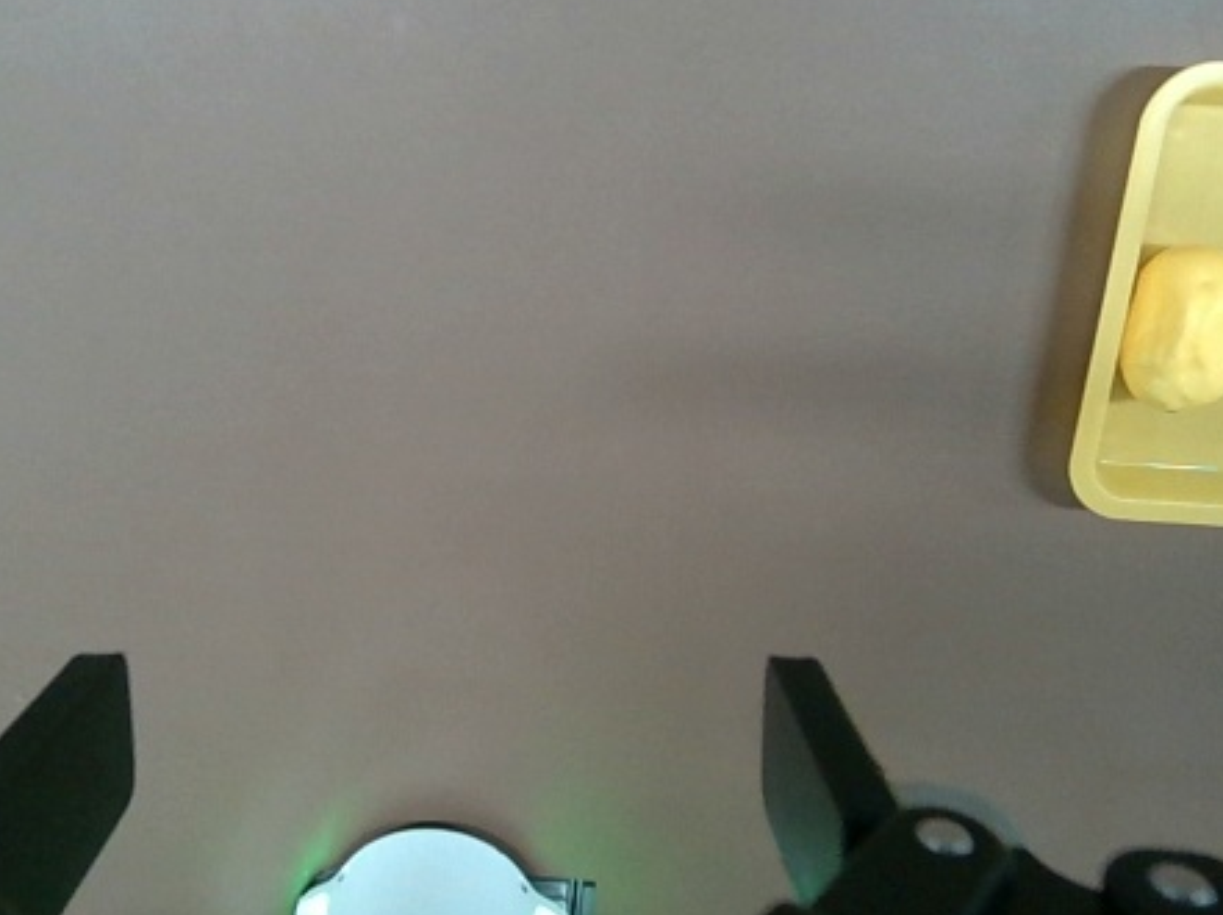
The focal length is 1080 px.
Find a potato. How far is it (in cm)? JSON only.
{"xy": [1193, 309], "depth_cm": 55.0}
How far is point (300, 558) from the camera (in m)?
0.655
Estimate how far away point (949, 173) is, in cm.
58.1
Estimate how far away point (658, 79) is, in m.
0.575
